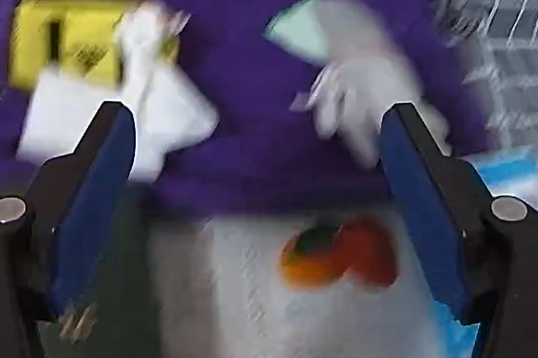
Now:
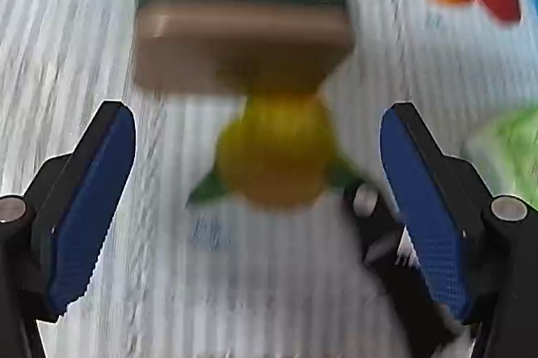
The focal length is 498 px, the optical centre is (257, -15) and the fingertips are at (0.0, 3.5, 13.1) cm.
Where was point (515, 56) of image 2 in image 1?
[386, 320]
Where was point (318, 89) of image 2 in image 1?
out of view
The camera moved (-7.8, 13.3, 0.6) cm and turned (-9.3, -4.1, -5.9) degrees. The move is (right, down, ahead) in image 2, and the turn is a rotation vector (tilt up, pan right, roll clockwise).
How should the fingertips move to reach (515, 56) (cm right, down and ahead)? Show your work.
Match in image 1: (386, 320)
Lens distortion: too large to triangulate
Depth by eye: about 27.6 cm
Right of the camera: about 16.0 cm
Down from the camera: about 4.4 cm
From the fingertips = (right, down, depth) - fingertips = (16.0, 4.4, 27.6) - (0.0, 3.5, 13.1) = (16.0, 0.9, 14.5) cm
Would closing now pinch that exact spot? no
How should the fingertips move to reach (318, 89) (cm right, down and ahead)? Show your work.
Match in image 1: out of view, so can't triangulate
Depth by eye: about 23.0 cm
Right of the camera = (x - centre x) * depth / focal length = (318 - 257) * 23.0 / 498 = 2.8 cm
Down from the camera = (y - centre y) * depth / focal length = (89 - (-15)) * 23.0 / 498 = 4.8 cm
From the fingertips = (right, down, depth) - fingertips = (2.8, 4.8, 23.0) - (0.0, 3.5, 13.1) = (2.8, 1.3, 9.9) cm
Would closing now pinch that exact spot? no
